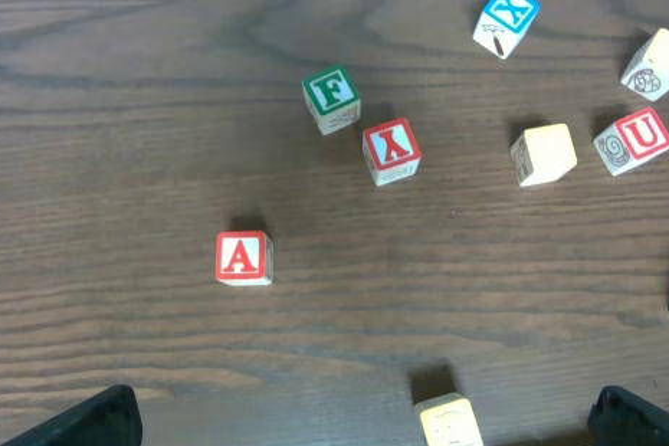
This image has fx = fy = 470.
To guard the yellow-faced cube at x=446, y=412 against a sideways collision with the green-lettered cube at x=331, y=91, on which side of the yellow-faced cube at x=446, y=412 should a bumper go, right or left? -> Left
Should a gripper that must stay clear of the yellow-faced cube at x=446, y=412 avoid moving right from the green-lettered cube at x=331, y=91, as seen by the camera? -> Yes
